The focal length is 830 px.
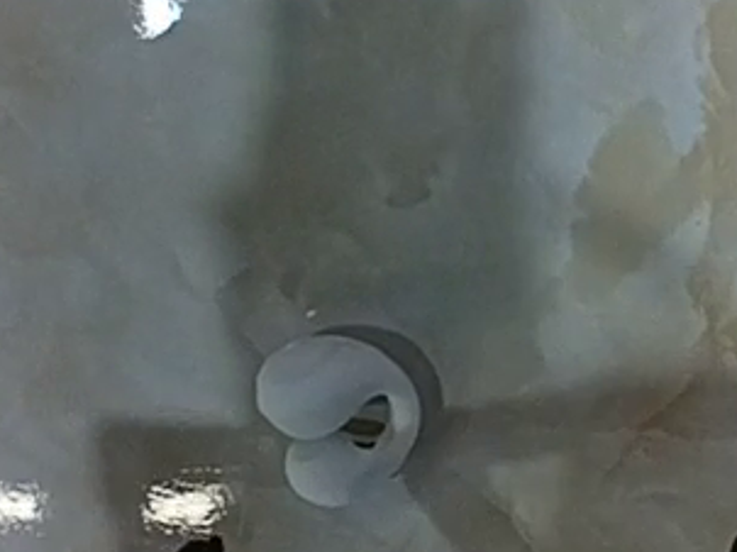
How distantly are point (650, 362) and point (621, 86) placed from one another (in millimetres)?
41

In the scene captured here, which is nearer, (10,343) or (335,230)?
(335,230)

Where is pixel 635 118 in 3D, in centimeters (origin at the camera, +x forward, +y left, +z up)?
(10.7, -3.6, 2.1)

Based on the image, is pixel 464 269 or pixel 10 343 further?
pixel 10 343

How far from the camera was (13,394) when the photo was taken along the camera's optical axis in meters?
0.148

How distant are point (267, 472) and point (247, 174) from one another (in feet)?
0.168

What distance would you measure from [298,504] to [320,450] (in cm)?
1.5

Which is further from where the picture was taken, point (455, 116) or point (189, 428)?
point (189, 428)

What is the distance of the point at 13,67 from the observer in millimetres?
126

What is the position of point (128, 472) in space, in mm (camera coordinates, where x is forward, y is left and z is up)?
(147, 44, -37)

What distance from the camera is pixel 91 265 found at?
13.4cm

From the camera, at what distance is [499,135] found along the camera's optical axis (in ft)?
0.368

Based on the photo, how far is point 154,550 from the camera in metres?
0.152

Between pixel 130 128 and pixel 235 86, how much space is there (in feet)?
0.063

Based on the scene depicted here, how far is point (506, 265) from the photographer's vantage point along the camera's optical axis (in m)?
0.118

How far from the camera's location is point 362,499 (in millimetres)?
137

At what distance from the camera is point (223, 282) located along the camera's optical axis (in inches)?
5.09

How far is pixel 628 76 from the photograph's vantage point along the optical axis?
106mm

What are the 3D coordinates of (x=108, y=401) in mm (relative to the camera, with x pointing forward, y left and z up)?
(142, 46, -23)

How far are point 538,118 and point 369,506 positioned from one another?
7.0cm

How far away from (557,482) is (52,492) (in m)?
0.096
